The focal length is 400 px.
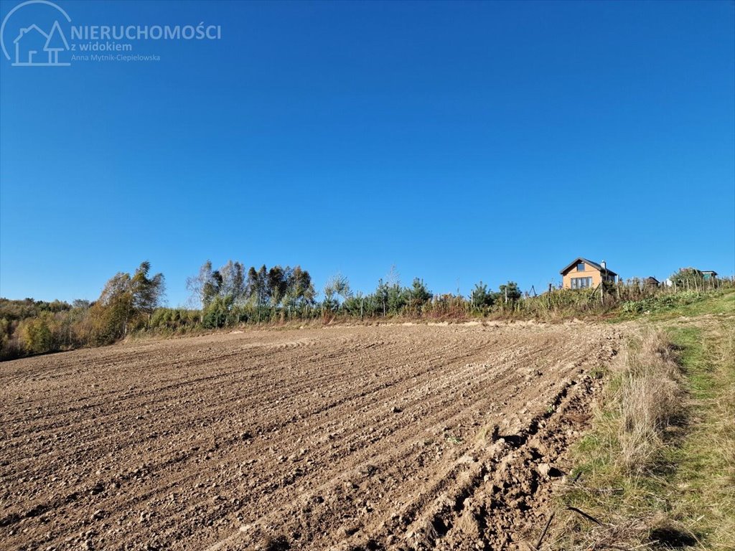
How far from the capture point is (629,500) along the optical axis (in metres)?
2.86

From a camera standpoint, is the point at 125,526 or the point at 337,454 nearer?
the point at 125,526

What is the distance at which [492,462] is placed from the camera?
11.5ft

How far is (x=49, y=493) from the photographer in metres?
3.25

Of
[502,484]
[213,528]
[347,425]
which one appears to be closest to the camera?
[213,528]

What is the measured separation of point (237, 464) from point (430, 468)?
1732 millimetres

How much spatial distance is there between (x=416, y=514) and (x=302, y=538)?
2.58ft

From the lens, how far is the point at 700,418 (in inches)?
166

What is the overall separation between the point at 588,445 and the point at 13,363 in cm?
2025

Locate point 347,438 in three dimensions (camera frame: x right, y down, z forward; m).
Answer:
(-0.21, 1.70, 4.20)

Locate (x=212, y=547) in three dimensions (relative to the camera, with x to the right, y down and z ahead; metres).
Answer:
(-0.95, 1.67, 2.48)

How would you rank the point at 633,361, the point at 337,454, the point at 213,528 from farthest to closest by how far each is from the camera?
1. the point at 633,361
2. the point at 337,454
3. the point at 213,528

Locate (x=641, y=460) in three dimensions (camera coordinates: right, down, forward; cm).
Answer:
(222, 150, 327)

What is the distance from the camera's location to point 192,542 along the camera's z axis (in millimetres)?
2539

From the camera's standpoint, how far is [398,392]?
6066 mm

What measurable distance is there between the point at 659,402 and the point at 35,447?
6647mm

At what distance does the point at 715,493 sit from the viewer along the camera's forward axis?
285 centimetres

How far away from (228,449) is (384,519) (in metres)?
1.99

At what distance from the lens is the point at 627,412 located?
12.8ft

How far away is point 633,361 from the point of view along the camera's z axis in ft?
20.3

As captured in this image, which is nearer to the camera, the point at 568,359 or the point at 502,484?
the point at 502,484

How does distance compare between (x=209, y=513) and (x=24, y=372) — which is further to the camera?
(x=24, y=372)

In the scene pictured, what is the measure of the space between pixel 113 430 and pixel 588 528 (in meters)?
4.96
